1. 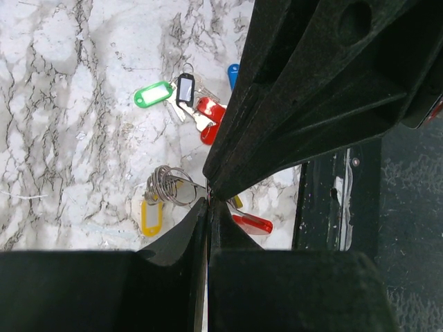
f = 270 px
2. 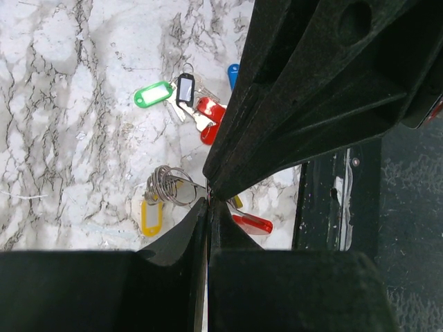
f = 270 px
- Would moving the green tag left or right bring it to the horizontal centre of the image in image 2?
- right
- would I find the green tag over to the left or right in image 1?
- left
